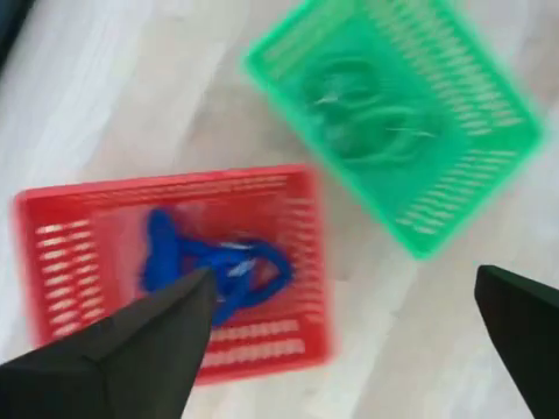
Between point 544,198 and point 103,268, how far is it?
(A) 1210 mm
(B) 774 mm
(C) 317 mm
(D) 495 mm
C
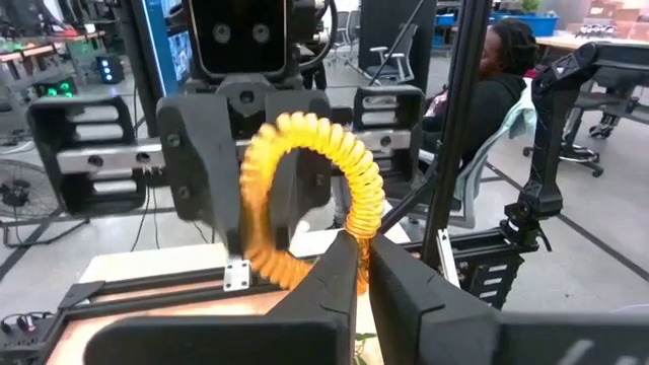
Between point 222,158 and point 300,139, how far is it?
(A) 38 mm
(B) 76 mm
A
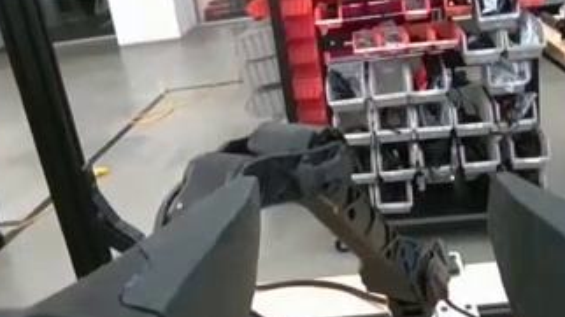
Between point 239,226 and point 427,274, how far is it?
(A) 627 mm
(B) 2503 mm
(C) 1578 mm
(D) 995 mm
A
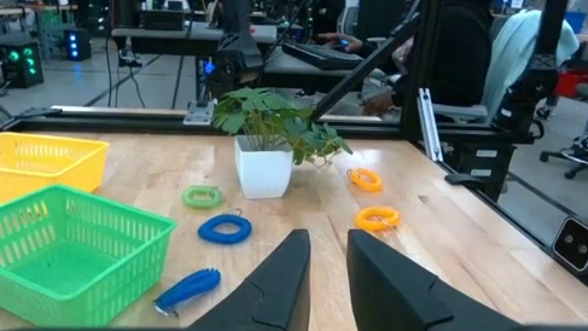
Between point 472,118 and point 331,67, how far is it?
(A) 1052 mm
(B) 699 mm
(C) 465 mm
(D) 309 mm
C
